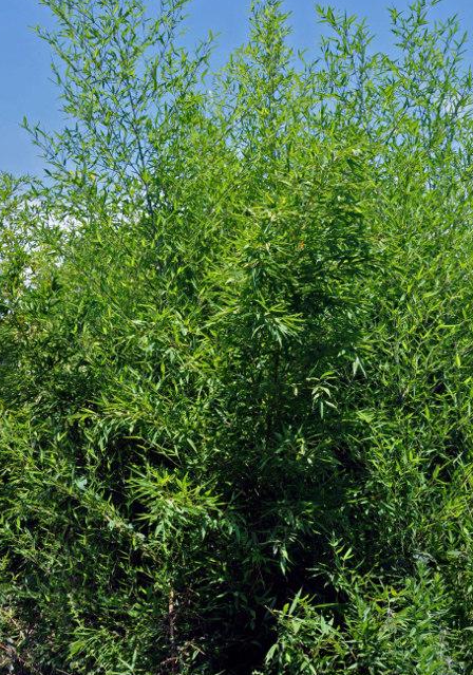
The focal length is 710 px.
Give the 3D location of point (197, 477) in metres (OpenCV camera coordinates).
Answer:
(-0.19, 0.69, 3.47)

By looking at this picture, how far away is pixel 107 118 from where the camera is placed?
14.4ft

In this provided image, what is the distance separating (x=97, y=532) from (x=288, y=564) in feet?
3.47

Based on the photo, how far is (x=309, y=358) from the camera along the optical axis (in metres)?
3.32

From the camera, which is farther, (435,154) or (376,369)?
(435,154)

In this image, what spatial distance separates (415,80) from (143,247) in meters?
2.39

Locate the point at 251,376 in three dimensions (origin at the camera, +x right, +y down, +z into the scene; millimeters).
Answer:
(73, 187, 3373)

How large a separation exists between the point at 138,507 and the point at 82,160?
6.96ft

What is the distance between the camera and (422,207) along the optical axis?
4430 millimetres

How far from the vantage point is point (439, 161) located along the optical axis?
485 cm

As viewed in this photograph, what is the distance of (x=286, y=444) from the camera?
127 inches

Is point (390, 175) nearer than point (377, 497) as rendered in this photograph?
No

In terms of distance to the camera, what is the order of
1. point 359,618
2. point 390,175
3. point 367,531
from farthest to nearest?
point 390,175 > point 367,531 > point 359,618

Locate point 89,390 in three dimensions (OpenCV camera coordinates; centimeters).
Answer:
(-86, 31, 416)

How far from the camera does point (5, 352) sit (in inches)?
169

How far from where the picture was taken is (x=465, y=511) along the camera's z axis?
3.52 m

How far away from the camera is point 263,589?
364 centimetres

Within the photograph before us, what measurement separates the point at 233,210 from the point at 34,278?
1.28 m

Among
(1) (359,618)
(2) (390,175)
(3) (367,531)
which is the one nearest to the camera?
(1) (359,618)

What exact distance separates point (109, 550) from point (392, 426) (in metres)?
1.68

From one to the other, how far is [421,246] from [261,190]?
1015 millimetres

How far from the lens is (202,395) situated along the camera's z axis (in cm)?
358
